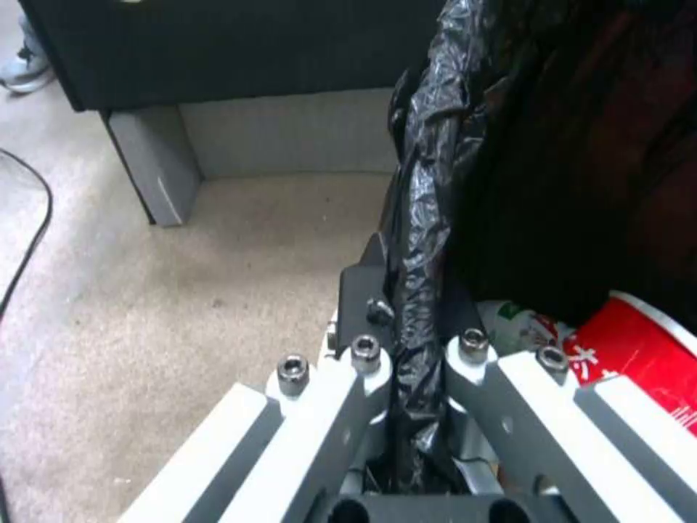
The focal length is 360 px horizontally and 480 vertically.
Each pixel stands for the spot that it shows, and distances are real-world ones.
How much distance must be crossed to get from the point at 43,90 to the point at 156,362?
3.377 feet

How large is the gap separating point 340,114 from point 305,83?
14.3 centimetres

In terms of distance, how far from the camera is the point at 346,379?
84 millimetres

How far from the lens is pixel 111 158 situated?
0.821 meters

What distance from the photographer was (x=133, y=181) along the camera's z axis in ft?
2.038

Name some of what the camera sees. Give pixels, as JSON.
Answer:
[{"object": "trash bin", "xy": [428, 189]}]

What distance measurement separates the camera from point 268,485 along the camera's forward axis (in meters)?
0.063

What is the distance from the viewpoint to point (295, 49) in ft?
1.531

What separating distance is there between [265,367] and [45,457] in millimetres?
278

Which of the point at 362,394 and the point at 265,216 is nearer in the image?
the point at 362,394

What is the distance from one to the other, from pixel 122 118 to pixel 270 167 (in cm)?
25.3

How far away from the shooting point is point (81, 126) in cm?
93.3

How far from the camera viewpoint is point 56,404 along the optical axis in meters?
0.476

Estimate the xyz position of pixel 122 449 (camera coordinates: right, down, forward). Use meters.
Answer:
(-0.275, 0.172, 0.430)

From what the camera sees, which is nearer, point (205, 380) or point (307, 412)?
point (307, 412)

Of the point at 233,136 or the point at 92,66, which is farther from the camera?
the point at 233,136

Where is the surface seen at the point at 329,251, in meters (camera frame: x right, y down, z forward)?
(-0.030, -0.014, 0.585)

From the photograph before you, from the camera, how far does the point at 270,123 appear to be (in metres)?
0.648
